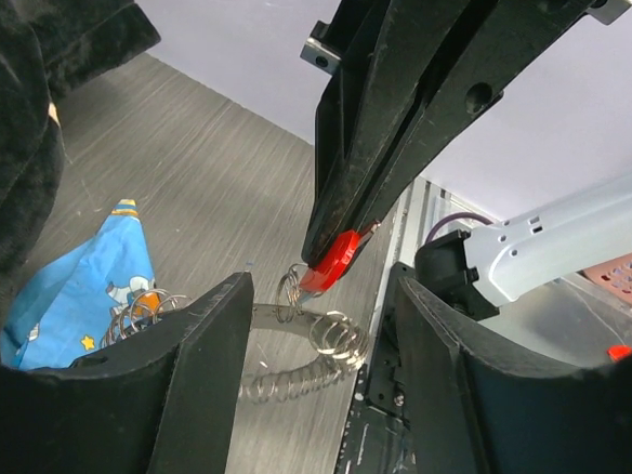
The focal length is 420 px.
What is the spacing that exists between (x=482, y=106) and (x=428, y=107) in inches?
0.72

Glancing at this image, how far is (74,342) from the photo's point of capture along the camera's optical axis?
12.99 inches

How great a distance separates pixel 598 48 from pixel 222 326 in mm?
624

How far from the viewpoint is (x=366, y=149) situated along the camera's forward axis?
14.2 centimetres

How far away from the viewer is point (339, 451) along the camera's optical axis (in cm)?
39.5

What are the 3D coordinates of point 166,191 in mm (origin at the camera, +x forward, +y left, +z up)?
(496, 174, 53)

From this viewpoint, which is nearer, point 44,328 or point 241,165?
point 44,328

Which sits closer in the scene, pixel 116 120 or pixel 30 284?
pixel 30 284

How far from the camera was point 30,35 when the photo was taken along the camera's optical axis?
0.33 metres

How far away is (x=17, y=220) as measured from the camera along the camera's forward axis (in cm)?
29.0

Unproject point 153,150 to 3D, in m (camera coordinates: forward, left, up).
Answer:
(0.524, 0.200, 0.106)

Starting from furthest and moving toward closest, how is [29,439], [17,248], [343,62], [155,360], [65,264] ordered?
1. [65,264]
2. [17,248]
3. [343,62]
4. [155,360]
5. [29,439]

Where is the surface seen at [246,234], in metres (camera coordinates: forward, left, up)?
(0.504, 0.082, 0.003)

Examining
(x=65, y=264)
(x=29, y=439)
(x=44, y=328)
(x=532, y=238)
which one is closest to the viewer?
(x=29, y=439)

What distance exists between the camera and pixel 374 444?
1.348 ft

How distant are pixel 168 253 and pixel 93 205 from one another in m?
0.09

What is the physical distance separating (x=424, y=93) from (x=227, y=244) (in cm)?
37.9

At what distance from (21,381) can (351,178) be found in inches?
4.63

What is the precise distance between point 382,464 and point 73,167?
445 millimetres

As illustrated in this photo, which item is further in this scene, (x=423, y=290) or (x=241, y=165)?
(x=241, y=165)

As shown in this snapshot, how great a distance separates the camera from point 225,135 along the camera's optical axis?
0.59 m

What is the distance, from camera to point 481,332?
0.303 feet

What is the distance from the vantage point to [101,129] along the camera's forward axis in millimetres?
512
